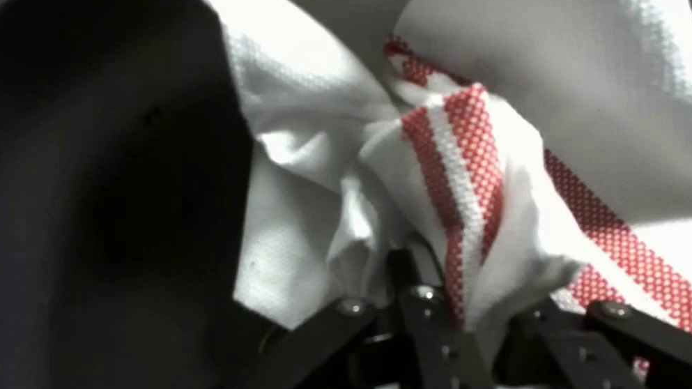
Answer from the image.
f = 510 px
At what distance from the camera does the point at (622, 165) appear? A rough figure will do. Roughly 17 centimetres
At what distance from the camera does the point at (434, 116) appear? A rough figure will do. Roughly 14 centimetres
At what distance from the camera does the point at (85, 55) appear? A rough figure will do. Roughly 18 centimetres
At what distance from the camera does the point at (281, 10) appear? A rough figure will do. Roughly 16 centimetres
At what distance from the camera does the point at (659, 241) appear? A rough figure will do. Roughly 17 centimetres
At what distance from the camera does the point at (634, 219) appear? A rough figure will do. Roughly 17 centimetres
